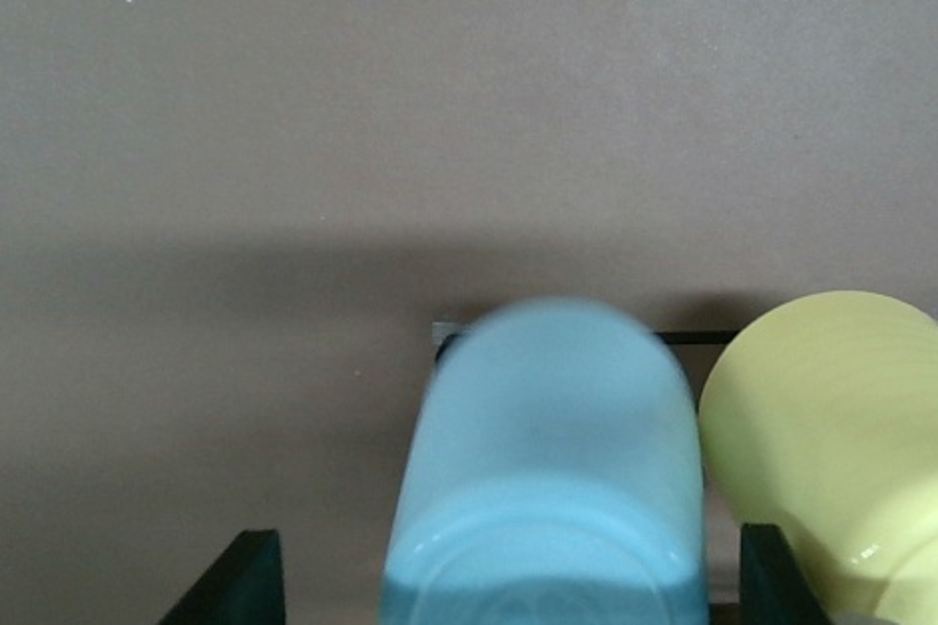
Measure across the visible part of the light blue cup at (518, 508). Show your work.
Physical span ≈ 5.9 cm
Edges: (399, 508), (702, 508)
Apparent span = 702 − 399 = 303 px
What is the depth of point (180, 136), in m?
0.28
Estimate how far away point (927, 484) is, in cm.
13.0
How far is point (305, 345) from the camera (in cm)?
28.7
